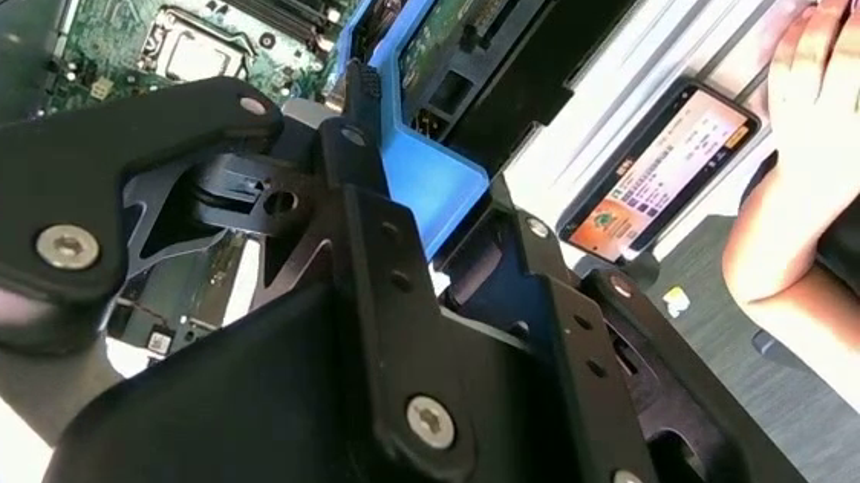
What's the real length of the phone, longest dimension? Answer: 0.163 metres
